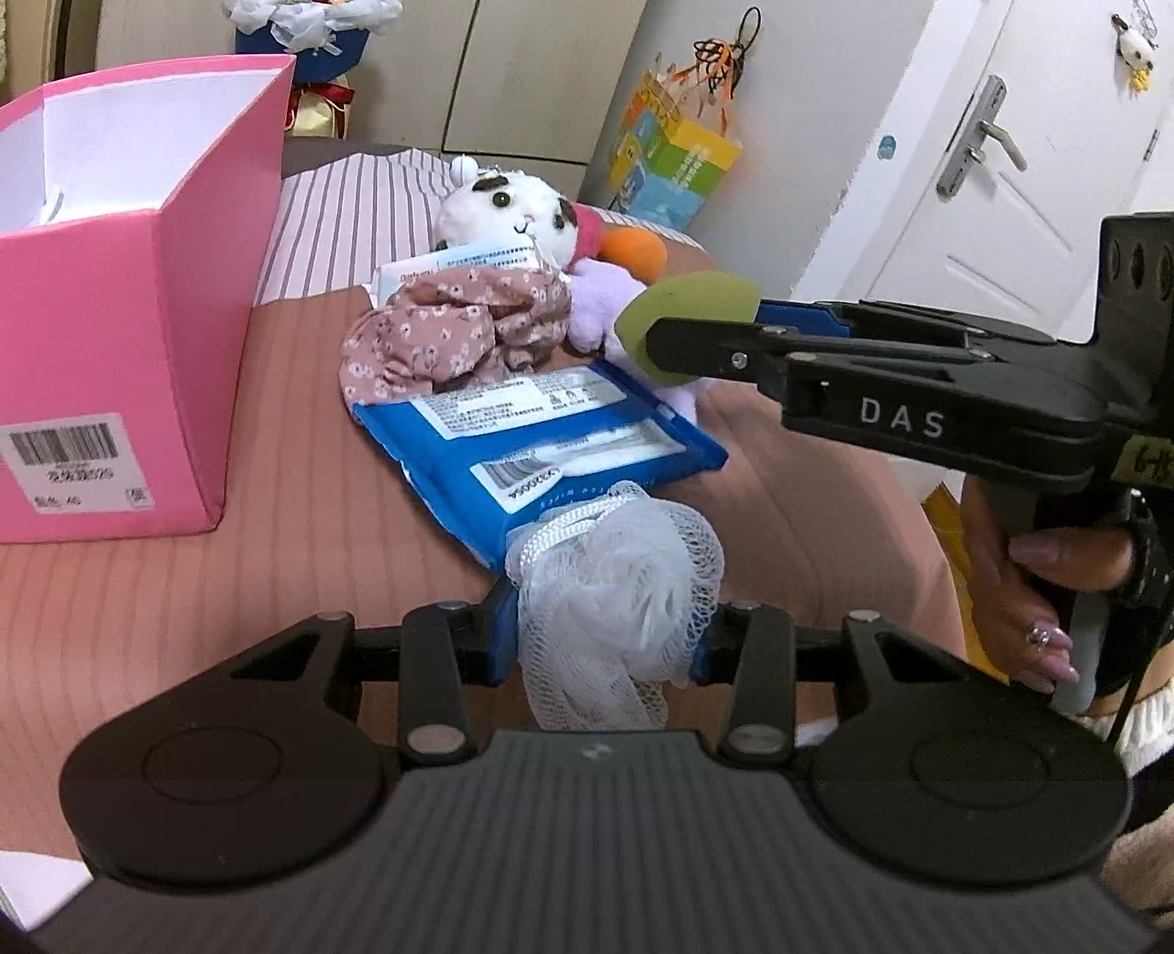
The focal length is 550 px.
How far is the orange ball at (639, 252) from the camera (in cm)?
36.1
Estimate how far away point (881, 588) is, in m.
0.233
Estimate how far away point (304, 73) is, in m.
0.519
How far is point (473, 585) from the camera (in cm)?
17.0
